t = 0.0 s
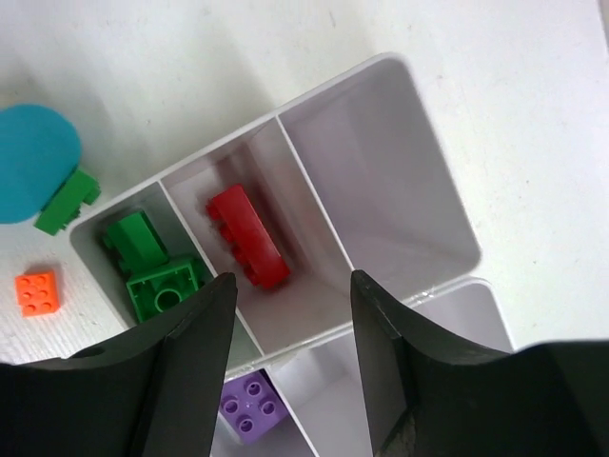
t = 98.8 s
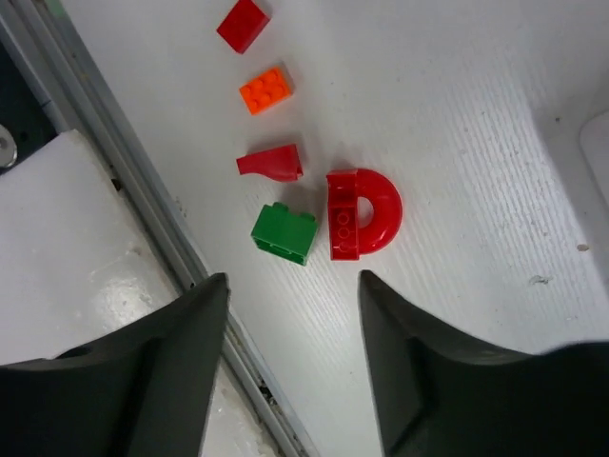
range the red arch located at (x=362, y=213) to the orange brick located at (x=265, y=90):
86 millimetres
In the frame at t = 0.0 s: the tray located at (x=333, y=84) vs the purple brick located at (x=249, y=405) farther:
The purple brick
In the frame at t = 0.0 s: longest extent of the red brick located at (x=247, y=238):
65 millimetres
